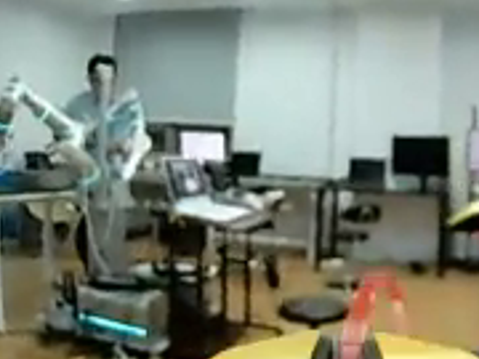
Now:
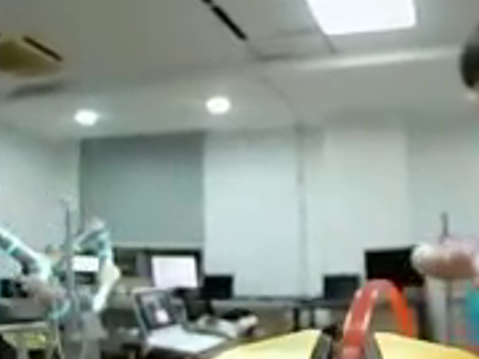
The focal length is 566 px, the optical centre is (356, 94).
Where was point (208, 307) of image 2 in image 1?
[235, 182]
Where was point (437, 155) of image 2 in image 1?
[471, 47]
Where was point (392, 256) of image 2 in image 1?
[420, 144]
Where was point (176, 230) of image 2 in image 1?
[208, 106]
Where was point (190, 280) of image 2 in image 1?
[218, 155]
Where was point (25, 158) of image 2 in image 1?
[60, 32]
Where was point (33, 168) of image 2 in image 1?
[68, 42]
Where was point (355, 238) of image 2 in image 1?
[385, 123]
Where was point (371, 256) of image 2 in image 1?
[399, 142]
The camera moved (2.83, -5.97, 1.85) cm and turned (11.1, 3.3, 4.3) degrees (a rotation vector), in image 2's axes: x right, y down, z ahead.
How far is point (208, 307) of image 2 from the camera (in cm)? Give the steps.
In image 1: (235, 182)
Lens distortion: too large to triangulate
Depth by eye: about 457.4 cm
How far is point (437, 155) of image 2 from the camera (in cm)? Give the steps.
In image 1: (471, 47)
Lens distortion: small
With the camera's turn undone = (471, 47) rotated by (-11.1, -3.3, -4.3) degrees = (438, 150)
Disparity in y = 150 - 155 = -5 px, too small to triangulate
Depth by eye: about 514.2 cm
